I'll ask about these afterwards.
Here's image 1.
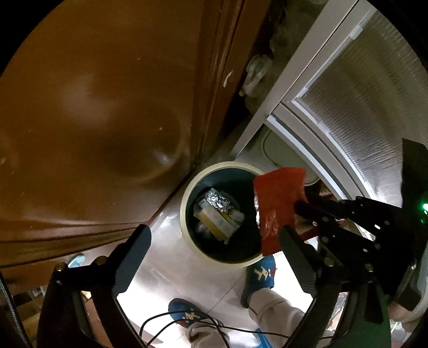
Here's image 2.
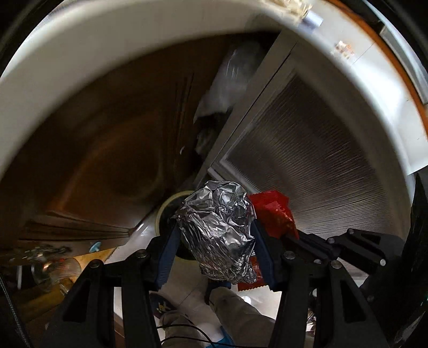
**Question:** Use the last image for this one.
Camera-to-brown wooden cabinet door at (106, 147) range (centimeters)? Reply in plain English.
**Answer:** 14 centimeters, roughly.

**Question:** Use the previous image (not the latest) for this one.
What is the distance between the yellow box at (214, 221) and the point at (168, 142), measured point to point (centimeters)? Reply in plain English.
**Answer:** Around 32 centimeters, point to point.

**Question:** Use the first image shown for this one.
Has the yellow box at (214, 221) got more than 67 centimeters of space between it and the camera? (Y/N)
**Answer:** N.

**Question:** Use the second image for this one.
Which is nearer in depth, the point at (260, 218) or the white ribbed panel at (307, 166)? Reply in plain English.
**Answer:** The point at (260, 218), I think.

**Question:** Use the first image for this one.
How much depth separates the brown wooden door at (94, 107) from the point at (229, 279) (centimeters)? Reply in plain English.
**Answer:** Roughly 46 centimeters farther from the camera.

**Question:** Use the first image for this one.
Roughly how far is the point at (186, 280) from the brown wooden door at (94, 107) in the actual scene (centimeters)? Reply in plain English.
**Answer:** My estimate is 59 centimeters.

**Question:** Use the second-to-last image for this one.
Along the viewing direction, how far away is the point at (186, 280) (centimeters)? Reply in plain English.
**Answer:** I'd say 51 centimeters.

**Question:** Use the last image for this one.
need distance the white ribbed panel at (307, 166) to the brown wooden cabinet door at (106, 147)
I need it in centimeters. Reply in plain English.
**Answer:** Somewhere around 26 centimeters.

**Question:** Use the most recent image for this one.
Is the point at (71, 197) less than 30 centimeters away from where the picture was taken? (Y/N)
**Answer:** Y.

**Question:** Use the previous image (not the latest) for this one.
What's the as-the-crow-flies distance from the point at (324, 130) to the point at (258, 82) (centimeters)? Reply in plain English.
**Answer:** It's about 12 centimeters.

